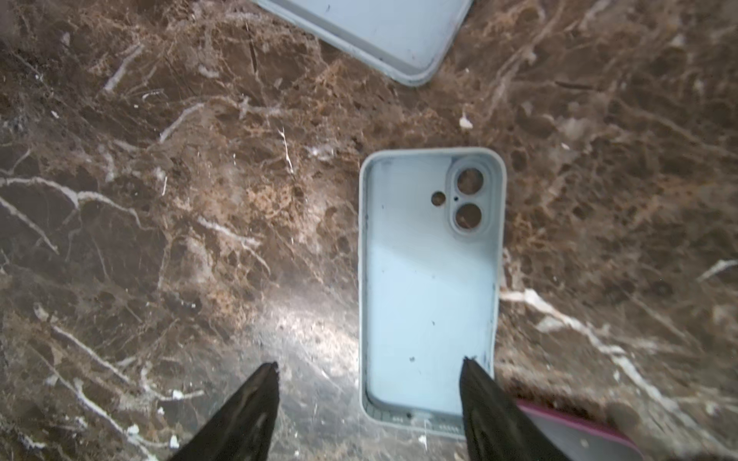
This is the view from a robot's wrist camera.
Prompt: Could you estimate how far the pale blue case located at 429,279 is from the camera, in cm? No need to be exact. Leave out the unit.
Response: 15

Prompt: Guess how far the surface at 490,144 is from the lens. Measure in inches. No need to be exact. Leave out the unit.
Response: 5

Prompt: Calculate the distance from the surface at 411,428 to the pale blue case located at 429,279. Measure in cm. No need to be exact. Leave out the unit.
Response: 9

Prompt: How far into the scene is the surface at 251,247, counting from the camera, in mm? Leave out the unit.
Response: 169

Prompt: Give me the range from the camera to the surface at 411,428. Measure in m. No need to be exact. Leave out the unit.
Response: 0.16

